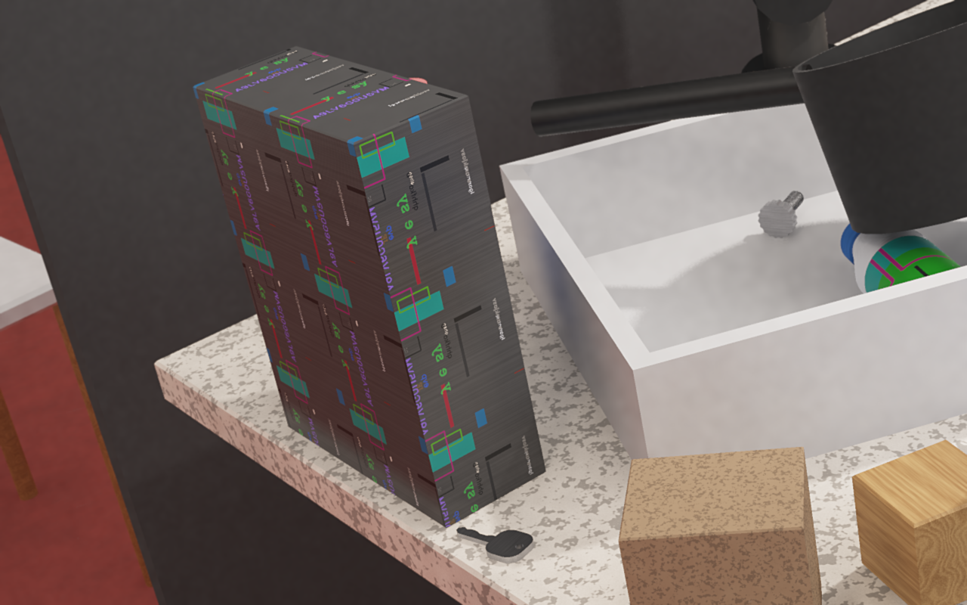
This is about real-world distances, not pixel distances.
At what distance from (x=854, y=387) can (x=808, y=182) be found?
30.2 cm

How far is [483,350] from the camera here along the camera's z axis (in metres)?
0.85

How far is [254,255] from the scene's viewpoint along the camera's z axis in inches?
36.41

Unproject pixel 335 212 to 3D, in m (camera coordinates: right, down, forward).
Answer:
(-0.071, -0.043, 0.818)

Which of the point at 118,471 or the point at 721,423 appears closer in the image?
the point at 721,423

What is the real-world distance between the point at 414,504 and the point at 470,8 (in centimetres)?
53.7

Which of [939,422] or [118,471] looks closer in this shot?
[939,422]

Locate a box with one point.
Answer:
[376,274]

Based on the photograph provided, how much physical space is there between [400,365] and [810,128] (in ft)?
1.31

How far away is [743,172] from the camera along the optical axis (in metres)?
1.11

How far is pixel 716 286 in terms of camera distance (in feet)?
3.40

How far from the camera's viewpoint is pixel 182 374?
1.08m

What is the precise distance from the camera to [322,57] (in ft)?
2.95

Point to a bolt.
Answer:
[780,215]

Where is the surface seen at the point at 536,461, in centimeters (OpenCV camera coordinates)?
(2.7, 8.2, 88.6)

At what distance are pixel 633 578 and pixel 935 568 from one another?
0.13 metres

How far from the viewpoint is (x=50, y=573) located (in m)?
2.37

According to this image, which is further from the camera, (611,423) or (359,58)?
(359,58)

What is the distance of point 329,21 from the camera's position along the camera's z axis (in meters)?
1.24
